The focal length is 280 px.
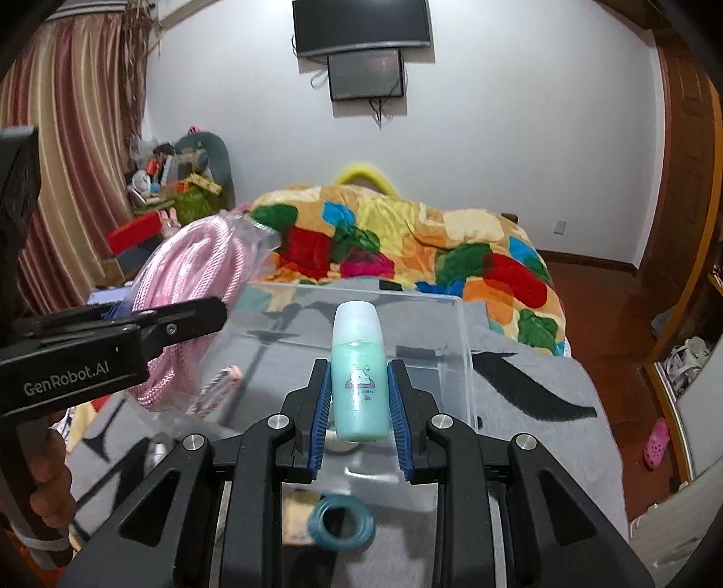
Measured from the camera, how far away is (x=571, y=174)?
1.21 m

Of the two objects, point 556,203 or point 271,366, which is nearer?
point 271,366

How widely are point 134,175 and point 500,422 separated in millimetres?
2260

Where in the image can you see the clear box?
(461, 335)

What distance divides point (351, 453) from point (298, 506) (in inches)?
2.37

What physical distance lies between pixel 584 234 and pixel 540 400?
1.93 m

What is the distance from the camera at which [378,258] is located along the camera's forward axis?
71.3cm

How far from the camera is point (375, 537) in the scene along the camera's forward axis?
131 millimetres

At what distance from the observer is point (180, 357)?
0.400 feet

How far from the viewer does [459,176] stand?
4.677 ft

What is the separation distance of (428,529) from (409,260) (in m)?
0.65

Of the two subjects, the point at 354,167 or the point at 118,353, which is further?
the point at 354,167

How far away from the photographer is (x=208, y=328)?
4.83 inches

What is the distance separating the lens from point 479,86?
3.507ft

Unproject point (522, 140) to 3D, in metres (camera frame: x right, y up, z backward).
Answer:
(0.951, 0.911, -1.197)

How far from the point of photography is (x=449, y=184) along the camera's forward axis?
4.833ft

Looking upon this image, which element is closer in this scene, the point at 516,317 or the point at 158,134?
the point at 516,317

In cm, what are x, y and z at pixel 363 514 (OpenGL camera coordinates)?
(0.5, -13.0, -13.4)
